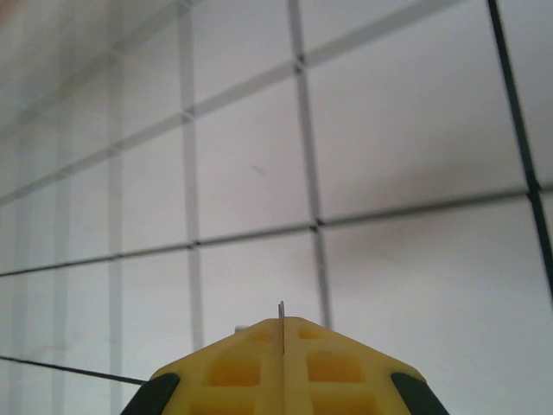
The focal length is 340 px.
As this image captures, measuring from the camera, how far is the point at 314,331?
0.265 feet

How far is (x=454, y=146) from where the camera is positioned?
0.156 metres

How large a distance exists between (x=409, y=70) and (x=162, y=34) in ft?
0.711

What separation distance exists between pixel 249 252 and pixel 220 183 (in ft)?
0.173

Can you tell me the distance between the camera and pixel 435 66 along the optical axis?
164 mm

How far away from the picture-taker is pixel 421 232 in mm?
161

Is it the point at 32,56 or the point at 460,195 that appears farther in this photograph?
the point at 32,56

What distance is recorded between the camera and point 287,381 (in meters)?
0.061

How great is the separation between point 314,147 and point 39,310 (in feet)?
1.176

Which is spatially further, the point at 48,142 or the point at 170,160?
the point at 48,142

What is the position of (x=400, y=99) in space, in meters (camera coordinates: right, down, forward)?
(0.063, -0.056, 0.171)

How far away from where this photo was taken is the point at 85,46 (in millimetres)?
362

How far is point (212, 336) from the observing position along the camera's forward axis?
8.89 inches

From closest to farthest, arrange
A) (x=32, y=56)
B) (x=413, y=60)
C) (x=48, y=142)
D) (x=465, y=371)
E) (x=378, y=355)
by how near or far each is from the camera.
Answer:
(x=378, y=355)
(x=465, y=371)
(x=413, y=60)
(x=48, y=142)
(x=32, y=56)

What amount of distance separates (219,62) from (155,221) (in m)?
0.130

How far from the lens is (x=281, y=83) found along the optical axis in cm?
21.4

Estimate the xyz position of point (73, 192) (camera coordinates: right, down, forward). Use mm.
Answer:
(-208, -19, 348)

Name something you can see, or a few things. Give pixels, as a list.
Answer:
- key (281, 310)
